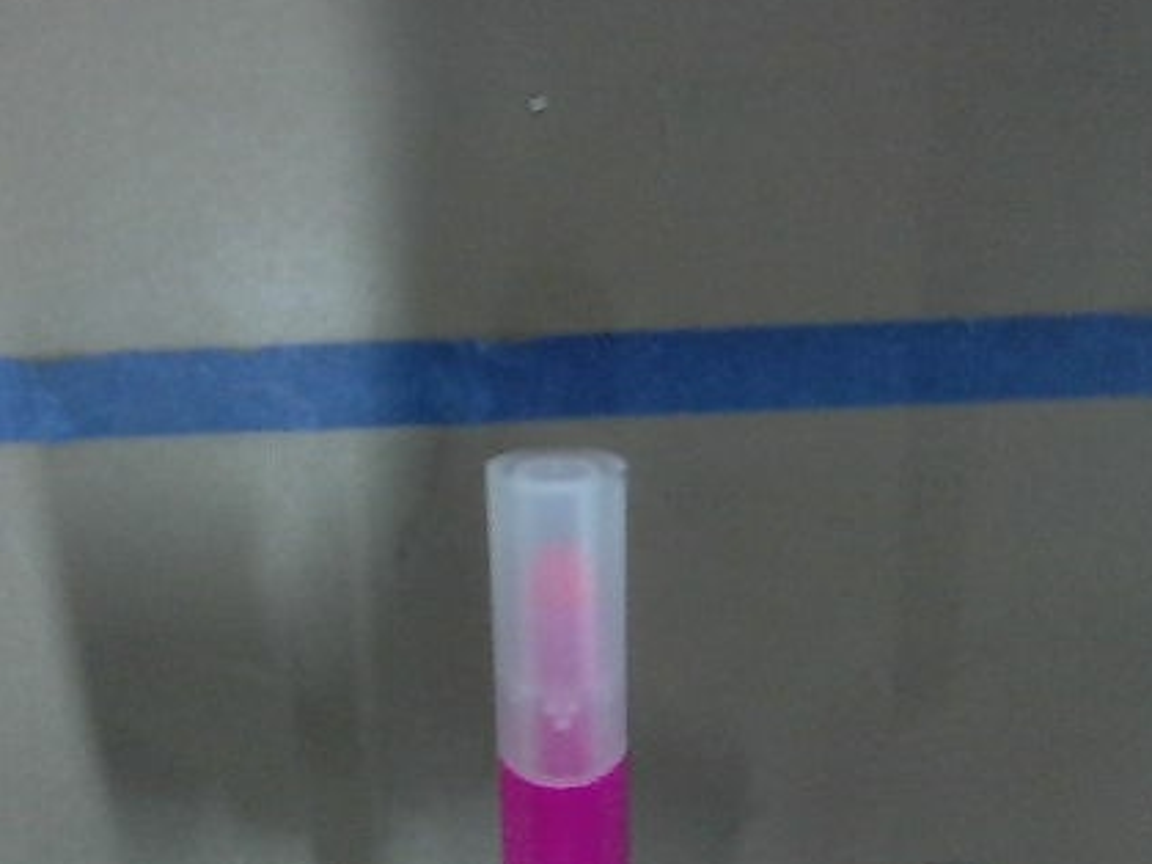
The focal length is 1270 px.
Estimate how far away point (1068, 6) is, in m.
0.138
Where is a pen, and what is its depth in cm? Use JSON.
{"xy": [554, 499], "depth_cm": 14.4}
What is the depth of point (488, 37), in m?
0.136
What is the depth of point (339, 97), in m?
0.137
